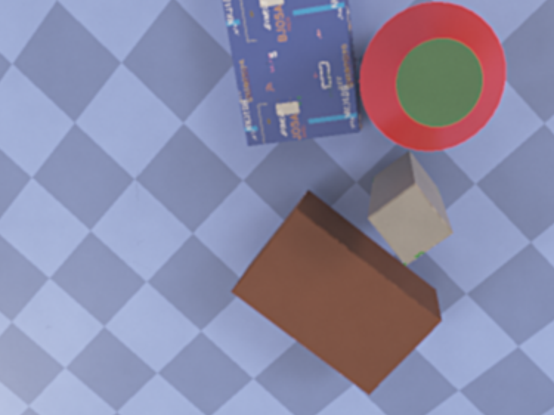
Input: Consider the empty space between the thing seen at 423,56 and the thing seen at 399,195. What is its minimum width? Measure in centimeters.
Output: 1.3 cm
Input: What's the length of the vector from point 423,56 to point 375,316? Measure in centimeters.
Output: 16.1 cm
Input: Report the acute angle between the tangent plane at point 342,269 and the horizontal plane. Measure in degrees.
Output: 0 degrees
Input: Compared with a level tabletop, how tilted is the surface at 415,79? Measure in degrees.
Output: 0 degrees
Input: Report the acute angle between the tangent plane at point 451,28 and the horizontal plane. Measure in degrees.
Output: 57 degrees
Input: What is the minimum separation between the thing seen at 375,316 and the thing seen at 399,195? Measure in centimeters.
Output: 2.4 cm
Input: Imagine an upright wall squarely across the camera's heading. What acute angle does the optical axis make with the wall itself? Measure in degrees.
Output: 18 degrees
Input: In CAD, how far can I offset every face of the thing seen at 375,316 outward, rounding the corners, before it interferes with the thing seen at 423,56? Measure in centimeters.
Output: 6.3 cm
